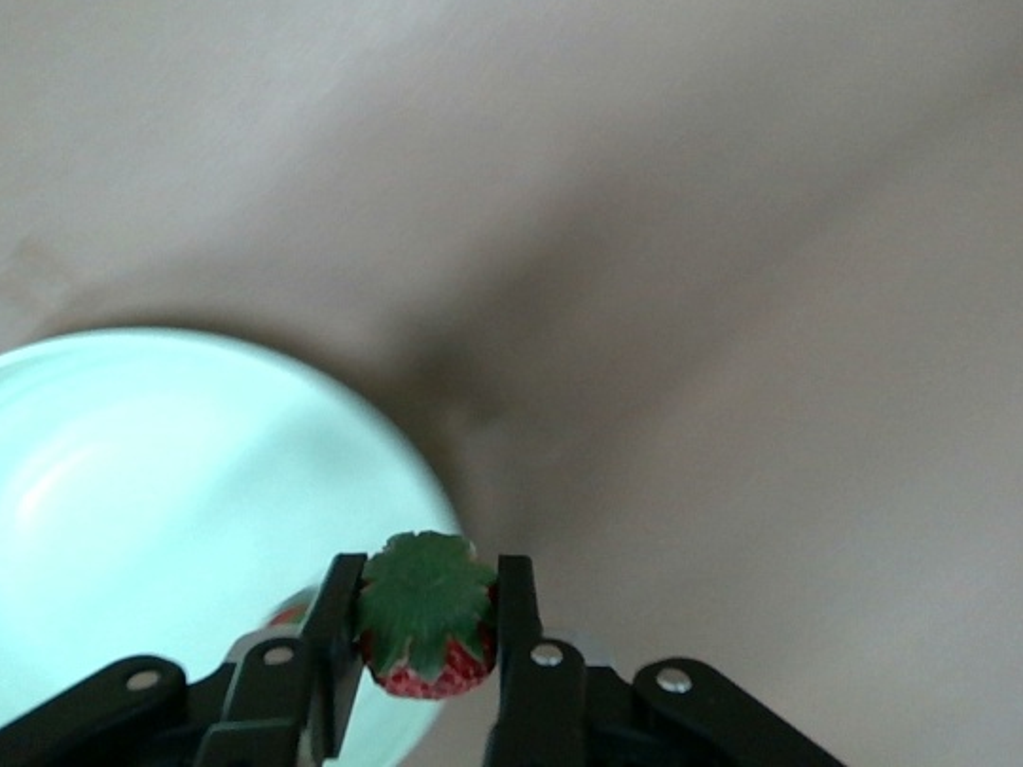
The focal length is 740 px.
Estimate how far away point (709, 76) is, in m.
0.231
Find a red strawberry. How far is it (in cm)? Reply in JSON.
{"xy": [425, 610], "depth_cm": 13.5}
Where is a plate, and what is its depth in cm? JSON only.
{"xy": [105, 497], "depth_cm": 24.8}
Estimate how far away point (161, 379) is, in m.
0.235
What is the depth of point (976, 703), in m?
0.307
